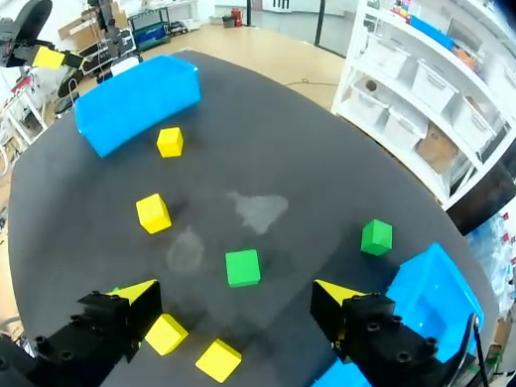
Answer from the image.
Of the pair the deeper yellow cube at pixel [170, 138] and the green cube at pixel [242, 264], the one farther out is the deeper yellow cube.
In the real scene, the green cube at pixel [242, 264] and the deeper yellow cube at pixel [170, 138] are separated by 7.9 inches, point to point.
For the green cube at pixel [242, 264], the width is 1.2 inches.
